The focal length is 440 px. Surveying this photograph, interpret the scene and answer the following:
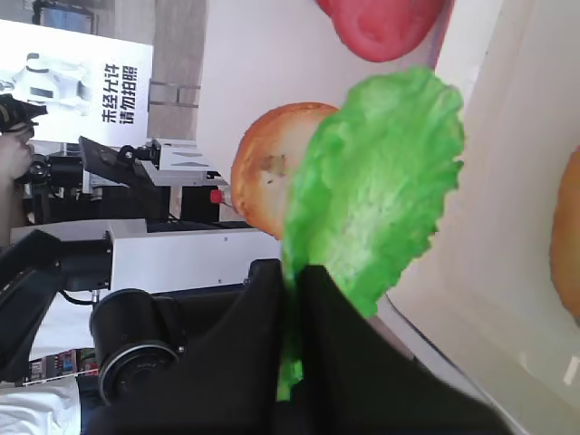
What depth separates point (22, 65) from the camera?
2430 millimetres

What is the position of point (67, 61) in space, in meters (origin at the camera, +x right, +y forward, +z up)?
(-1.269, 2.516, 0.801)

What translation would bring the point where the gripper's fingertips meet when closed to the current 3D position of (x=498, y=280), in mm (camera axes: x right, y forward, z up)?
(107, 107, -15)

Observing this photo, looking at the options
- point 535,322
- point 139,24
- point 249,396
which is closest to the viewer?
point 249,396

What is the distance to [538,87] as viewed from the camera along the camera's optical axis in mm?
210

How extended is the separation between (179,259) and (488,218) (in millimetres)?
812

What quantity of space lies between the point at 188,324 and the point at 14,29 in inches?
102.08

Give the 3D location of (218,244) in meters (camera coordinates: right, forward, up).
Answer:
(-0.165, 0.991, -0.092)

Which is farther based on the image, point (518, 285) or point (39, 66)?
point (39, 66)

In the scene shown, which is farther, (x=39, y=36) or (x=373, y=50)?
(x=39, y=36)

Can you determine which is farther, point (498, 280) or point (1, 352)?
point (1, 352)

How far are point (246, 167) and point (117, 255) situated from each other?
2.335 feet

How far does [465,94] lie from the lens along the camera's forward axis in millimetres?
242

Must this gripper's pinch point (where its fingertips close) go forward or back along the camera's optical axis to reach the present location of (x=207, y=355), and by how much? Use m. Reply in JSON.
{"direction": "back", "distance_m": 0.048}

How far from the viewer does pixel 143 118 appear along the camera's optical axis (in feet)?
9.282

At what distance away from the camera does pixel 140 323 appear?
38.3 cm

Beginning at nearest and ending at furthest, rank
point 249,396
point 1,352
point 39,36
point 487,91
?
point 249,396 → point 487,91 → point 1,352 → point 39,36

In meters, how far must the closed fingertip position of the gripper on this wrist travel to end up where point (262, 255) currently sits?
0.941

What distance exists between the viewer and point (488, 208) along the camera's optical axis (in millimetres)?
235

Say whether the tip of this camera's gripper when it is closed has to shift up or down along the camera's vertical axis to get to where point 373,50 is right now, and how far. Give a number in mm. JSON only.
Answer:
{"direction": "up", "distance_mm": 107}

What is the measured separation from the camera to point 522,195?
218 mm

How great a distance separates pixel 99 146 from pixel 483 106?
116.9cm

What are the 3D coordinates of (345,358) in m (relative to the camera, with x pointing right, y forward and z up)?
(0.009, 0.074, -0.026)

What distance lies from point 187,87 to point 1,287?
3076mm

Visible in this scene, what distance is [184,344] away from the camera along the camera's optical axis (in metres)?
0.386

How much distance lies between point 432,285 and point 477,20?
0.148 meters

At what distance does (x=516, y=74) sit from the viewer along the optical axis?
22.0 cm
